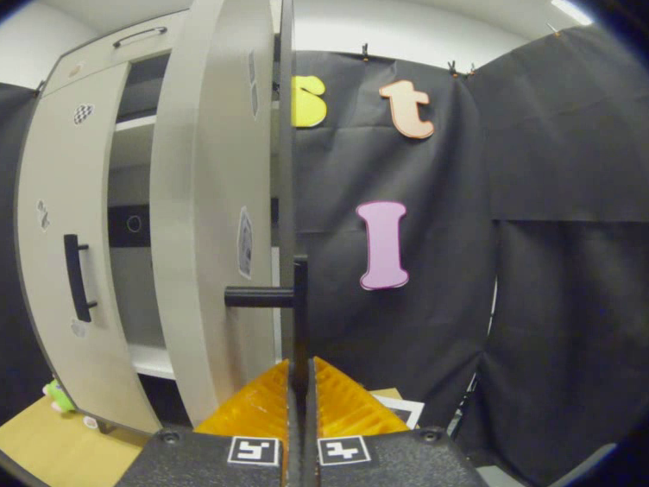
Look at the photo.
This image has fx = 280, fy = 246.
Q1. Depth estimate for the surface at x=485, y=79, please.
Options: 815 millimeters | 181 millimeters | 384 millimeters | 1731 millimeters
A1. 815 millimeters

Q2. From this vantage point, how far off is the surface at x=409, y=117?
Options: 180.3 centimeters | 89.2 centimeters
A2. 89.2 centimeters

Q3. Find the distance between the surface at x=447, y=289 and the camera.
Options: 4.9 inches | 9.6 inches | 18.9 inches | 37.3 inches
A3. 37.3 inches

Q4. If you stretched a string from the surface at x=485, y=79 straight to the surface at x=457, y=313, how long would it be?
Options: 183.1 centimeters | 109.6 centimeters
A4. 109.6 centimeters

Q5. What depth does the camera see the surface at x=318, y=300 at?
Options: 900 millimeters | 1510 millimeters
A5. 900 millimeters

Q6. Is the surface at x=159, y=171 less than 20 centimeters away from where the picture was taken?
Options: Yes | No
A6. Yes

